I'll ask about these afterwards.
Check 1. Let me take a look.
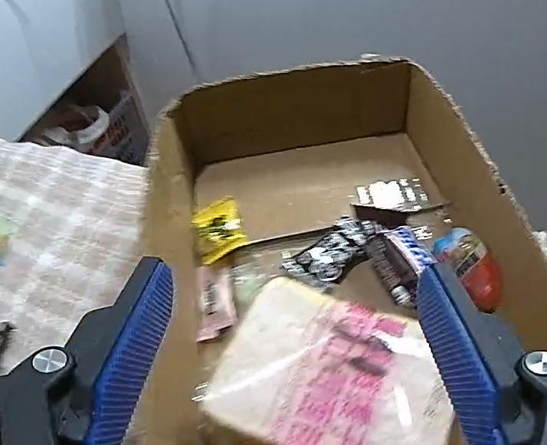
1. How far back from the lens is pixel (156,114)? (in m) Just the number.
0.887
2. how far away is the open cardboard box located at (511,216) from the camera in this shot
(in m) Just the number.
0.202
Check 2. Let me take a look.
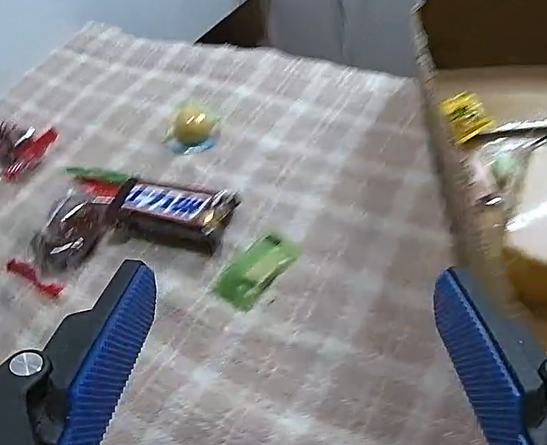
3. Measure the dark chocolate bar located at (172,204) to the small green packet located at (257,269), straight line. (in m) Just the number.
0.059
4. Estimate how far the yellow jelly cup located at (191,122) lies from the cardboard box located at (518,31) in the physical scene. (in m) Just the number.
0.244
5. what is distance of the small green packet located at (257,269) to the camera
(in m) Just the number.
0.240
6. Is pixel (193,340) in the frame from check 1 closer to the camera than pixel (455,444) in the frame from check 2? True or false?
False.
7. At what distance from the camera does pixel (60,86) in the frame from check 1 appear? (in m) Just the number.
0.647
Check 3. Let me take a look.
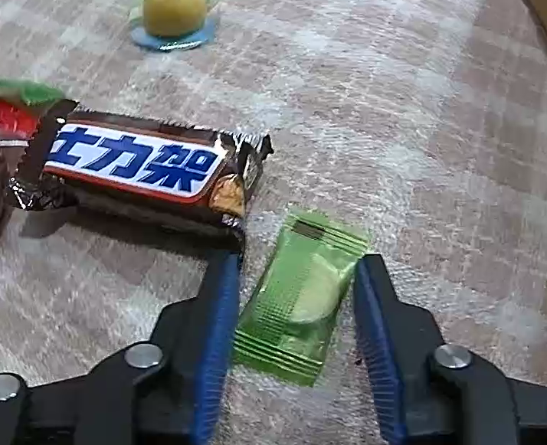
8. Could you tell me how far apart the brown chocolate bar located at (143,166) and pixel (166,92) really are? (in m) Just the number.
0.048
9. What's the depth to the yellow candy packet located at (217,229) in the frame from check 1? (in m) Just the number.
0.271
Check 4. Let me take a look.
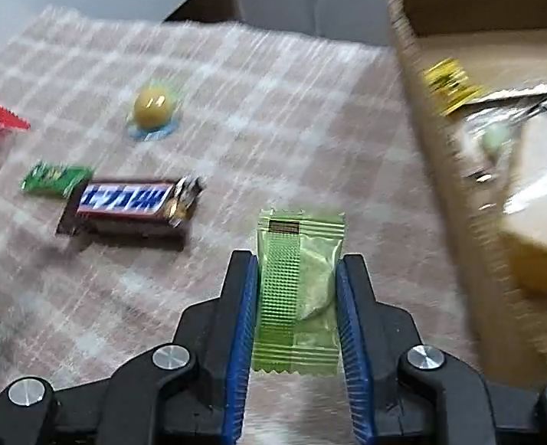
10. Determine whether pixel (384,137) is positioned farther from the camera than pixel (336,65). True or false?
False.
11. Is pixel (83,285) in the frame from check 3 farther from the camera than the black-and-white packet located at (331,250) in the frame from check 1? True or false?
False.
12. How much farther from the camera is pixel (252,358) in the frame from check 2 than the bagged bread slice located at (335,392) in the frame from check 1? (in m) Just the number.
0.033
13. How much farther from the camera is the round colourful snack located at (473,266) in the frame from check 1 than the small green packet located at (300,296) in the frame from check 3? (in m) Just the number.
0.102
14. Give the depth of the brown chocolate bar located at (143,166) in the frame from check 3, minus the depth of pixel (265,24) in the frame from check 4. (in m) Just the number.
-0.690
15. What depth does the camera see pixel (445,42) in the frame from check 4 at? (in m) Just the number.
0.285
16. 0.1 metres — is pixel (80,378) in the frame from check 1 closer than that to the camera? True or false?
True.
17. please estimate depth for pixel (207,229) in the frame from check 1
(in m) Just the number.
0.273
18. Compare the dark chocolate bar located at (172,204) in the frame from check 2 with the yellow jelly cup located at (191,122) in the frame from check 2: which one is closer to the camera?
dark chocolate bar
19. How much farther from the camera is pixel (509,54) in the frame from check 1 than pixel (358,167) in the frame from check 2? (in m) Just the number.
0.259
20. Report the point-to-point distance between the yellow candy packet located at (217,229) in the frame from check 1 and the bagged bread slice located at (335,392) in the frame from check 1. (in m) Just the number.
0.124
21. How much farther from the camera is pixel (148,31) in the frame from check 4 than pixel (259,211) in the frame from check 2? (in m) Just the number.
0.082
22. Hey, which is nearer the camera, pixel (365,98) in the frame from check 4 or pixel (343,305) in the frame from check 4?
pixel (343,305) in the frame from check 4
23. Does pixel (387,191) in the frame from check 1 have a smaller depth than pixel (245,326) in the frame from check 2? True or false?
False.
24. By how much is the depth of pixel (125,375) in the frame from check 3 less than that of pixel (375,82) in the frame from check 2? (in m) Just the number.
0.251
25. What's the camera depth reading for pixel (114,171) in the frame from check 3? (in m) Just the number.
0.120
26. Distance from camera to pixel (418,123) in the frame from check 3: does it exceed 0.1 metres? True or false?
True.
